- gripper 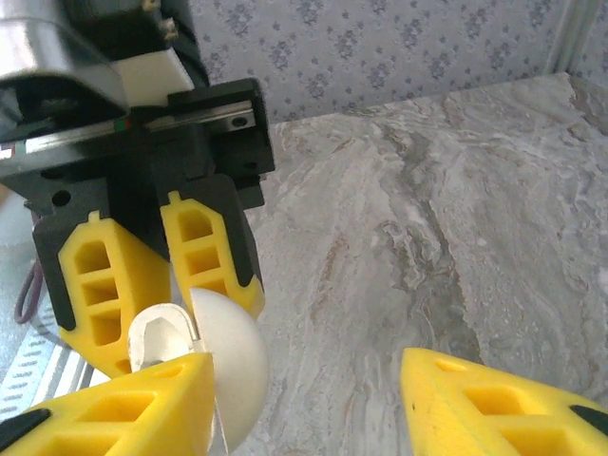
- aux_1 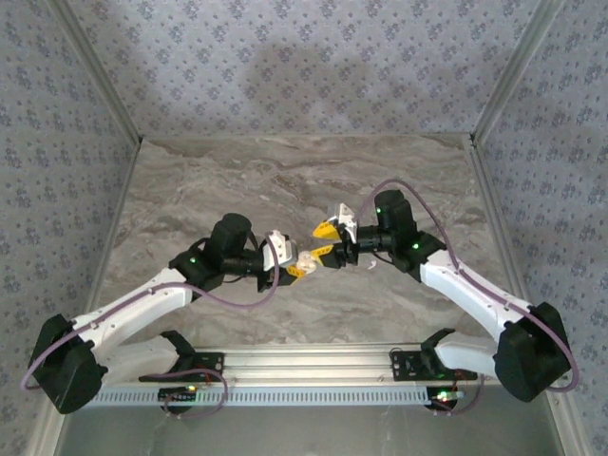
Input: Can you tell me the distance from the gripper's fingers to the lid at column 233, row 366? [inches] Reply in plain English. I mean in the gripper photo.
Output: The gap from the gripper tips to the lid at column 233, row 366 is around 0.9 inches.
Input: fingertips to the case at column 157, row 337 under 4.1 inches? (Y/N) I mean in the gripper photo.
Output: Y
